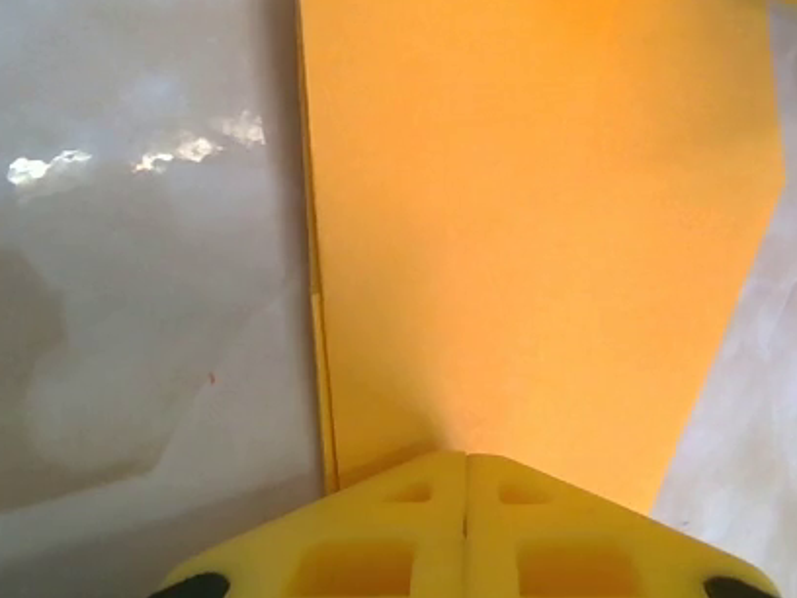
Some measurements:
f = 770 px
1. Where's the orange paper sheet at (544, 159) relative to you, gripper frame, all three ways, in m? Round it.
0.01 metres to the right / 0.03 metres up / 0.02 metres forward
